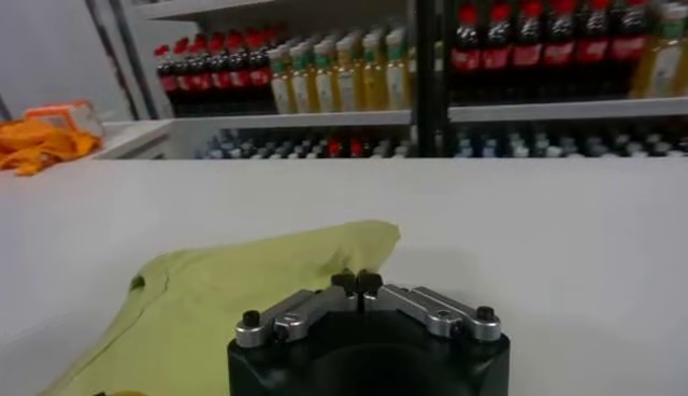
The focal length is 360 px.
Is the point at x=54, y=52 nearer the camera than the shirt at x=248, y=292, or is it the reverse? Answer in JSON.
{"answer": "shirt at x=248, y=292"}
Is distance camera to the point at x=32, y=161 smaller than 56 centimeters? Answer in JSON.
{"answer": false}
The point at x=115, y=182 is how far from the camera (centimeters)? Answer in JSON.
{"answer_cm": 62.2}
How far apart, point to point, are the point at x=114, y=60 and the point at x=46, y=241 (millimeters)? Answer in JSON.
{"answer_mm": 874}
